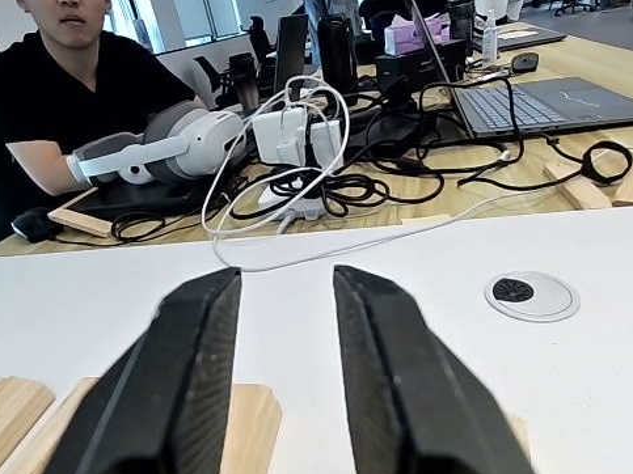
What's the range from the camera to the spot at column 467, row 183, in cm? 50.9 centimeters.
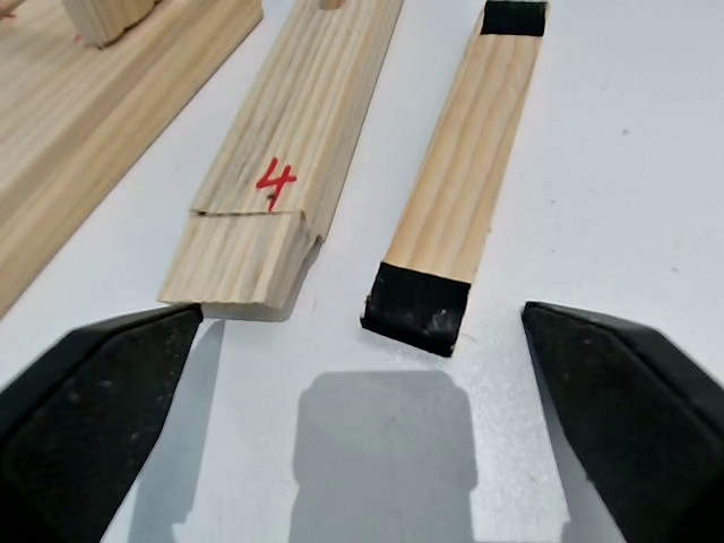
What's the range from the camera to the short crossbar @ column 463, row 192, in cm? 10.6 centimeters.
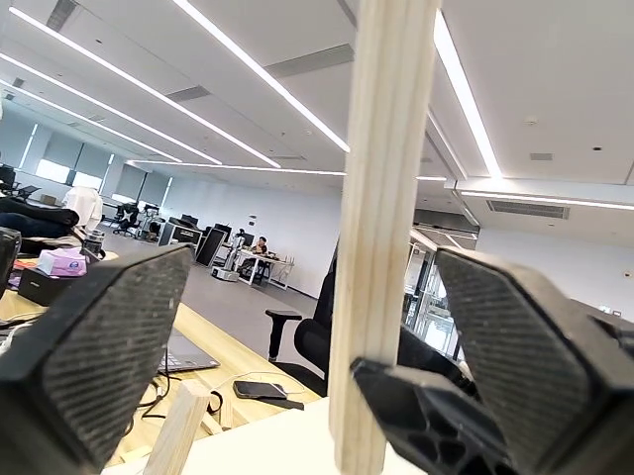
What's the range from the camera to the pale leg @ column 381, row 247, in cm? 9.2 centimeters.
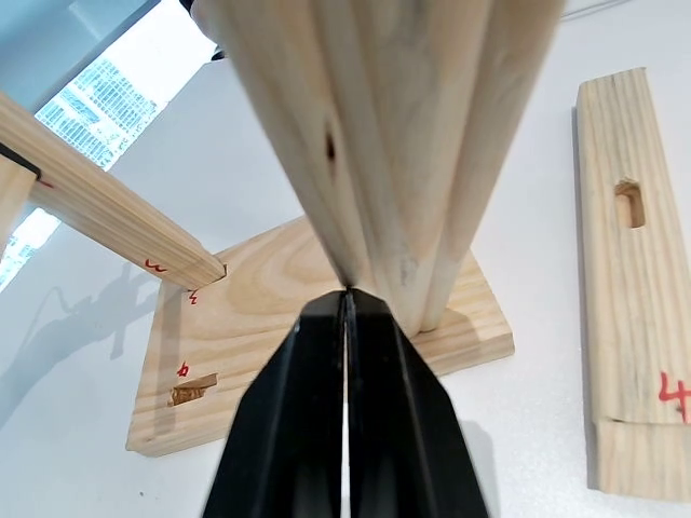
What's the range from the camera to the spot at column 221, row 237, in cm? 32.4 centimeters.
